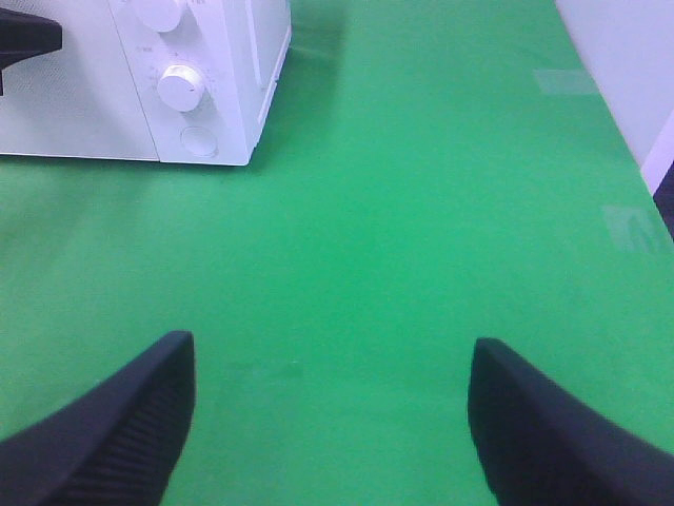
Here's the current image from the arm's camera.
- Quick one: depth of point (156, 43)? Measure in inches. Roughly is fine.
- 17 inches
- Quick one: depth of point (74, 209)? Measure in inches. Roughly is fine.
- 20 inches
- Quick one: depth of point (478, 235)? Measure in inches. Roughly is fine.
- 19 inches
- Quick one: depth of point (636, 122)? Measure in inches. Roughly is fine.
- 22 inches
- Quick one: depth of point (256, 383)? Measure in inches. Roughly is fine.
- 15 inches
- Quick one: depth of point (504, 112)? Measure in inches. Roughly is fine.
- 24 inches
